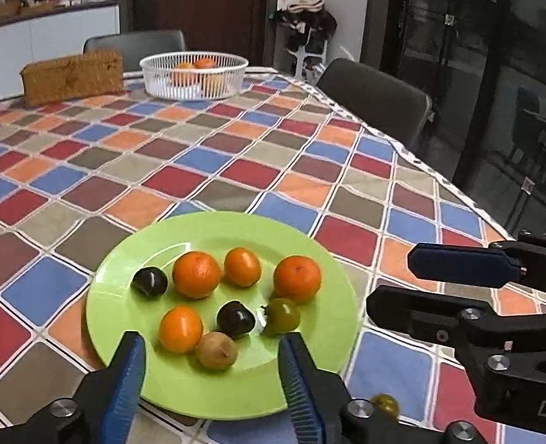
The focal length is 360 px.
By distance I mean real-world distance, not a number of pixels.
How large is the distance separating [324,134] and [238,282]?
1.435ft

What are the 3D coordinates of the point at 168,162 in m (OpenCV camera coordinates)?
(-0.148, -0.088, 0.498)

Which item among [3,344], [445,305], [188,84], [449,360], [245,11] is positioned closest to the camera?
[445,305]

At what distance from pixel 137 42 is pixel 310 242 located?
42.69 inches

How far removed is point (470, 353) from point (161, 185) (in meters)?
0.413

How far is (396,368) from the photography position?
265 millimetres

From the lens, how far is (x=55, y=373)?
0.212m

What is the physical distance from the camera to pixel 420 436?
72 mm

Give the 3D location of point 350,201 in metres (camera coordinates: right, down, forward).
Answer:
(0.103, -0.028, 0.469)

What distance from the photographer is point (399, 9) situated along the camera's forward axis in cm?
161.2

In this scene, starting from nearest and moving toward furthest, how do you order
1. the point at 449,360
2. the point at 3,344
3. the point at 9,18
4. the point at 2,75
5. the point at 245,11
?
the point at 3,344 → the point at 449,360 → the point at 9,18 → the point at 2,75 → the point at 245,11

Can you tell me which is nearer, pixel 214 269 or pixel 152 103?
pixel 214 269

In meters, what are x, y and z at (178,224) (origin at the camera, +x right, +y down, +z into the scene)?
(-0.094, 0.002, 0.348)

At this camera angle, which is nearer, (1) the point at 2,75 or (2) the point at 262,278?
(2) the point at 262,278

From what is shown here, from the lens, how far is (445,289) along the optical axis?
1.153 ft

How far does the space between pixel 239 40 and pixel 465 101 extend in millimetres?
1548

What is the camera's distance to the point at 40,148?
51.1cm

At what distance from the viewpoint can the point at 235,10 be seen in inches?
83.75

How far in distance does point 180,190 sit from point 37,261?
19.5 cm

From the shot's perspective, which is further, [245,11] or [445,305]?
[245,11]

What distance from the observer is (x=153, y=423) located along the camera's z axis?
0.658 ft

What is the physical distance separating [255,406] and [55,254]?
25.2 centimetres

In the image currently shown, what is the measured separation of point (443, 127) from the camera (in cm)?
158.5
